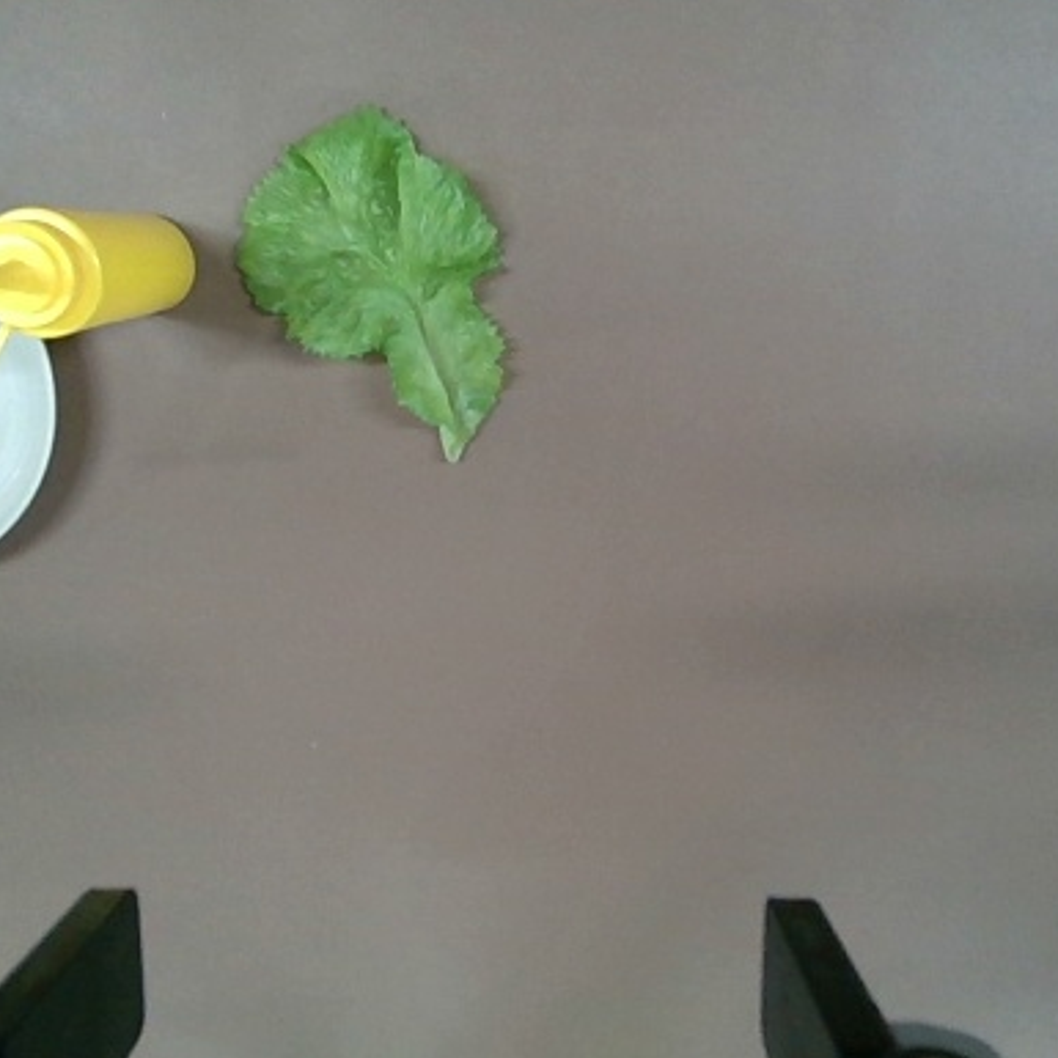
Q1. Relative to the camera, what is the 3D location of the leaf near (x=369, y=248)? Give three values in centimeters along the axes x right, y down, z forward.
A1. -7.8, -13.8, 51.2

